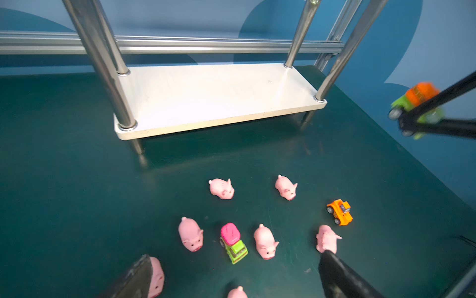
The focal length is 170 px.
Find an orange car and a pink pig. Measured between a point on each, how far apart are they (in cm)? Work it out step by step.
Orange car: pixel (338, 208), depth ~ 32.8 cm
Pink pig: pixel (191, 233), depth ~ 25.2 cm
Gap across the image ~ 27.0 cm
Depth gap = 32.8 - 25.2 = 7.6 cm
Distance = sqrt(gap across the image**2 + depth gap**2) = sqrt(27.0**2 + 7.6**2) = 28.0 cm
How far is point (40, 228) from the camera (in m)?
0.241
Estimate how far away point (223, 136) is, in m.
0.401
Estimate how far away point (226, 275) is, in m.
0.253
